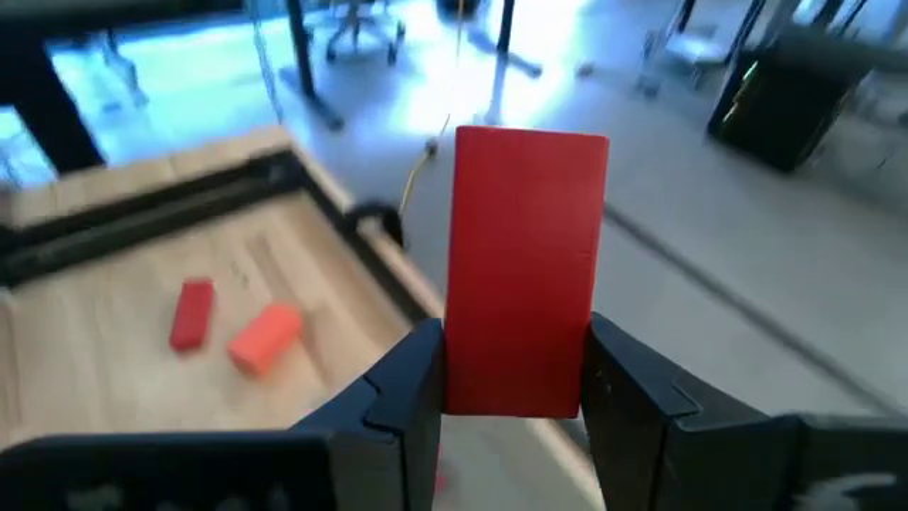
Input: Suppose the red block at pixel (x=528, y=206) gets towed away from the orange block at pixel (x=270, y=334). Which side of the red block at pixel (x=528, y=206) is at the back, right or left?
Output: left
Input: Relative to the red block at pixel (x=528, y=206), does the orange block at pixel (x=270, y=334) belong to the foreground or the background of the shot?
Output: the background
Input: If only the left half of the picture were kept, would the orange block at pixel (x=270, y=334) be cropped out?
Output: no
